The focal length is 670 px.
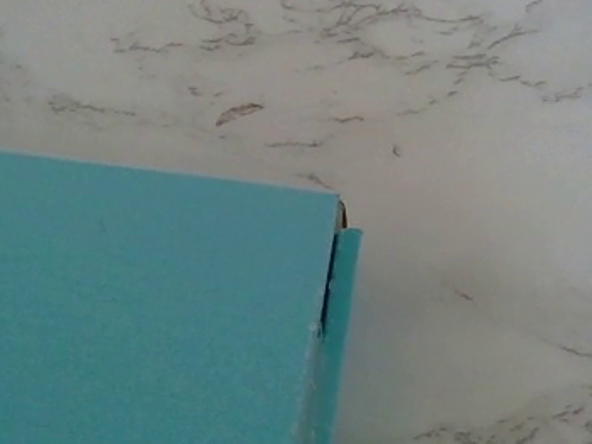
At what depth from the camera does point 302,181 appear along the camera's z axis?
18.9 cm

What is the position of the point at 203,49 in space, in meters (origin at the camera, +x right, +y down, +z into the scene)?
(-0.030, -0.055, 0.213)

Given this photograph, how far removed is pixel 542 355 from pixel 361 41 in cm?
10.7

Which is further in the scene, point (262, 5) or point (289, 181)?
point (262, 5)

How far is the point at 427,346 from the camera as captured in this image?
165 mm

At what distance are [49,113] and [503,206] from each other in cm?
14.1

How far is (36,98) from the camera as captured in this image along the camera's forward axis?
21.4 cm

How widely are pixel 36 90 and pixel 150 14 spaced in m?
0.04

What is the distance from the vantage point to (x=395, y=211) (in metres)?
0.18

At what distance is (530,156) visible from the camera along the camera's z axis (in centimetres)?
18.3

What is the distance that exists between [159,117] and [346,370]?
0.317ft

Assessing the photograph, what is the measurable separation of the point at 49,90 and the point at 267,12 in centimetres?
7.5

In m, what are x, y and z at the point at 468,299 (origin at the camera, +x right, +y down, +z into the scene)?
(0.044, 0.020, 0.169)

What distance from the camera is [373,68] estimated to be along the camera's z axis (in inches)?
7.95

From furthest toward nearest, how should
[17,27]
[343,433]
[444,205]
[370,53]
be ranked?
[17,27], [370,53], [444,205], [343,433]

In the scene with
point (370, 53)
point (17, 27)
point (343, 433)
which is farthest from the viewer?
point (17, 27)

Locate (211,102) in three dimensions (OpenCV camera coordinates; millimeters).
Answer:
(-26, -36, 204)

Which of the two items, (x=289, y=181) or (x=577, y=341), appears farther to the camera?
(x=289, y=181)

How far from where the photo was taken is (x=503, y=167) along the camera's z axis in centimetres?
18.3

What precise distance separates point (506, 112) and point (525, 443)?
0.09m

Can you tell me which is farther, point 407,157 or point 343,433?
point 407,157

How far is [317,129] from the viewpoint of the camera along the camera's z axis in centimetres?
19.6

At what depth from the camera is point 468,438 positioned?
0.509 feet
